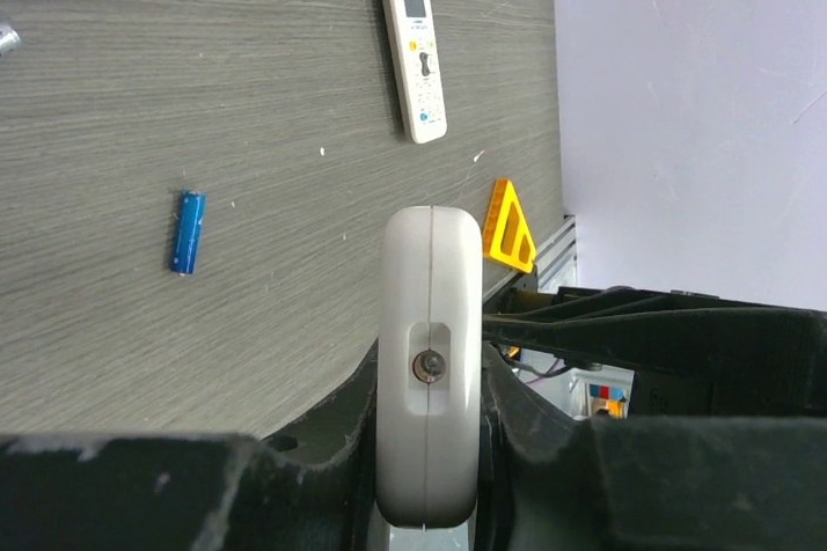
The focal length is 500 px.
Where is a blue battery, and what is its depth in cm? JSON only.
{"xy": [194, 199], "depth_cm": 25.2}
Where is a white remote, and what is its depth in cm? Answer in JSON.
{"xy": [425, 101], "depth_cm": 40.2}
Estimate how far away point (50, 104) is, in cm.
20.4
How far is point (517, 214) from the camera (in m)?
0.60
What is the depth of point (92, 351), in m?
0.22
